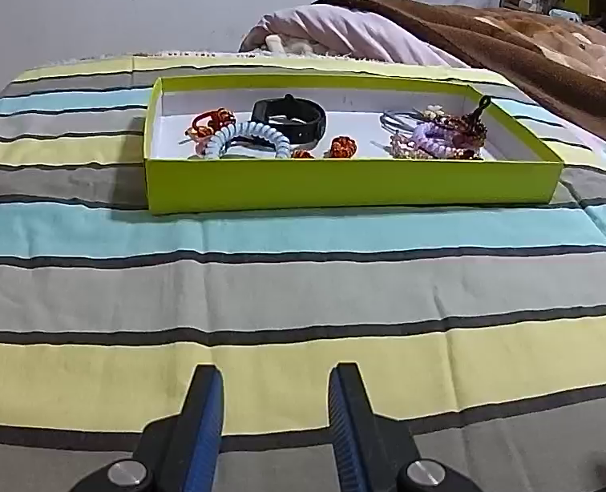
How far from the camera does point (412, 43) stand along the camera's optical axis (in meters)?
0.687

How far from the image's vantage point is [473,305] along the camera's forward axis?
23.5 cm

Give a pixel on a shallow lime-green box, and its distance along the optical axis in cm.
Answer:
[345, 185], 28.0 cm

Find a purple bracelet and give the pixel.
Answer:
(436, 137)

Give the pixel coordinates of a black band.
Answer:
(291, 118)

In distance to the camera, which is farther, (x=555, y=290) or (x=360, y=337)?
(x=555, y=290)

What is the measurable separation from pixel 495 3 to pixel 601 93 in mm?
1871

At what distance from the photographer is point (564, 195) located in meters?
0.338

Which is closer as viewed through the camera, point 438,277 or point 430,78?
point 438,277

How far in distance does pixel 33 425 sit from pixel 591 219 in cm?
36.2

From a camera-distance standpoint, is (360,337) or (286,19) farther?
(286,19)

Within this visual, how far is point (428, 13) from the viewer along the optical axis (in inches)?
31.38

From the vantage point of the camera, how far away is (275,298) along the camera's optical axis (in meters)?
0.226

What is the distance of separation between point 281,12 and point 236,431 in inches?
31.27

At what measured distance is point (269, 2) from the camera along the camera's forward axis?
1.446m

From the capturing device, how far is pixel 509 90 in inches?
20.63

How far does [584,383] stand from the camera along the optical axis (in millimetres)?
197

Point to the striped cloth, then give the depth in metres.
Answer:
(232,284), 0.230 metres

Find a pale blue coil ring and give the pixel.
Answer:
(248, 139)

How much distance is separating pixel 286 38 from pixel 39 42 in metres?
0.742

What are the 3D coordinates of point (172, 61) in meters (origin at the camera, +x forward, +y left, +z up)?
(0.488, 0.137, 0.198)

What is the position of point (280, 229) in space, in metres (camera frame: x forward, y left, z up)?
(0.268, 0.012, 0.009)
